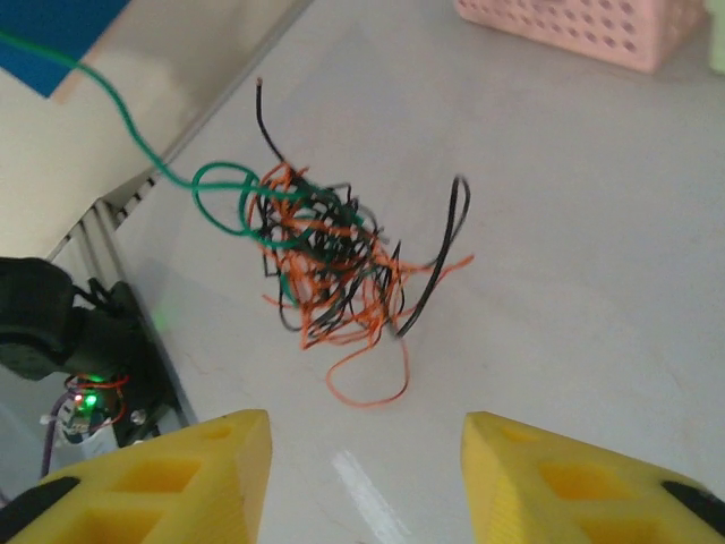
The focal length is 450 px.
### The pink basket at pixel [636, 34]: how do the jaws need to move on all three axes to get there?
6.6 inches right / 3.2 inches up / 9.7 inches forward

